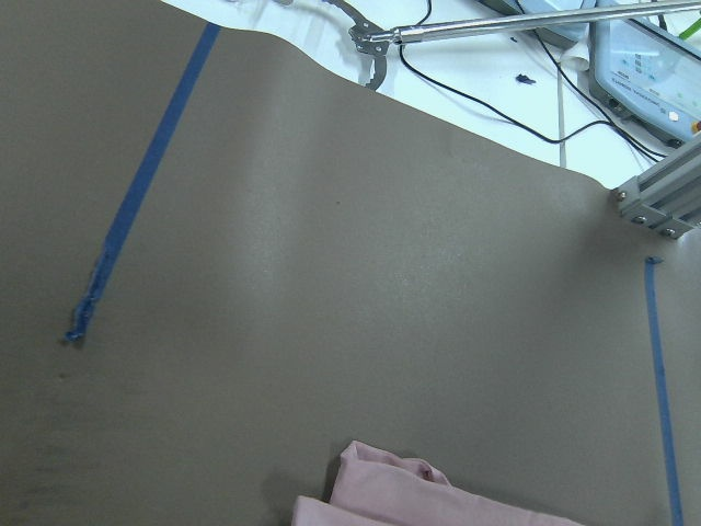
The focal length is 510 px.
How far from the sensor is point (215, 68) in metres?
0.365

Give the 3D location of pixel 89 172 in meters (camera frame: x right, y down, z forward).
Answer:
(-0.154, -0.055, 0.300)

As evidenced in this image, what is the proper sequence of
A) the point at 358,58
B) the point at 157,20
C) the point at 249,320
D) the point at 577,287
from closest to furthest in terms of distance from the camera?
the point at 249,320 → the point at 157,20 → the point at 577,287 → the point at 358,58

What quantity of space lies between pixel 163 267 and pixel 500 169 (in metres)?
0.279

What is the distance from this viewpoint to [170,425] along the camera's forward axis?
10.22 inches

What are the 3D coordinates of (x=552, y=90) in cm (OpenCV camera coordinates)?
(27.3, -23.8, 68.9)

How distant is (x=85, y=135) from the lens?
0.309 meters

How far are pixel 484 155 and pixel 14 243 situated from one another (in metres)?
0.340

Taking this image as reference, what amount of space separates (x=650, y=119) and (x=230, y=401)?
2.272 feet

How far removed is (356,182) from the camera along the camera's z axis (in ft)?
1.204

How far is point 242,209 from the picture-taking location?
325 mm

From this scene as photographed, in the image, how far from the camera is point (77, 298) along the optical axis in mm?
269

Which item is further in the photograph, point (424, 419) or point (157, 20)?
point (157, 20)

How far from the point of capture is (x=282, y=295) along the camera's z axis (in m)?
0.311

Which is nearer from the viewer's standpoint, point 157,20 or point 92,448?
point 92,448

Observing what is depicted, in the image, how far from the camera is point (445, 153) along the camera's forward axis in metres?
0.410

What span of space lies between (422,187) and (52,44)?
26.8cm

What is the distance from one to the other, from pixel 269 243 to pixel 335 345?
0.251 ft

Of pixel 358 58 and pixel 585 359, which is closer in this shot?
pixel 585 359

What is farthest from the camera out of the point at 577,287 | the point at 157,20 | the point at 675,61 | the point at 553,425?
the point at 675,61

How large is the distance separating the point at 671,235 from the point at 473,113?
10.34 inches

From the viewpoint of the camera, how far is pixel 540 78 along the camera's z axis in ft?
2.267

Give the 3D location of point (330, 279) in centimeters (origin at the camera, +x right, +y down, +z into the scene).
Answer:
(-1.3, 0.9, 32.7)
